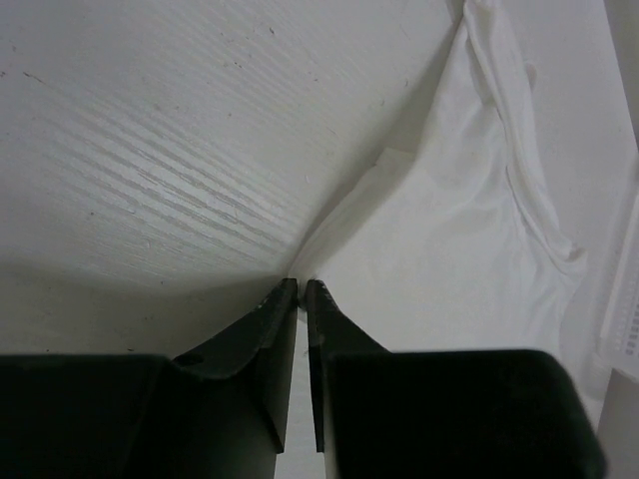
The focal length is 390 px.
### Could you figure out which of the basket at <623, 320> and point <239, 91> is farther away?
the basket at <623, 320>

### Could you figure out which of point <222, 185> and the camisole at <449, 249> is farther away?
the camisole at <449, 249>

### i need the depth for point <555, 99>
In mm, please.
307 millimeters

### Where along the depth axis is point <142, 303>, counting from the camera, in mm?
117 millimeters

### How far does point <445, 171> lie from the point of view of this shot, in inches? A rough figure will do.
8 inches

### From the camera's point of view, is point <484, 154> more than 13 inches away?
no

